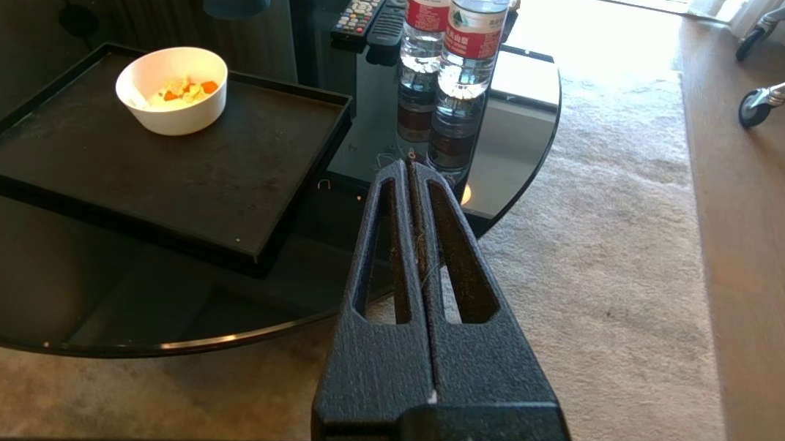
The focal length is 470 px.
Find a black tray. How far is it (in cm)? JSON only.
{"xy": [198, 191], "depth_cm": 48.2}
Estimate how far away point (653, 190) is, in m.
1.106
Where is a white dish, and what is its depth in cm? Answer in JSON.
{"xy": [175, 63], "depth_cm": 56.9}
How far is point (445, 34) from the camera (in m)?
0.561
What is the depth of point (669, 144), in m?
1.210
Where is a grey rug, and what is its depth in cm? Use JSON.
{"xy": [592, 248], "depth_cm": 99.5}
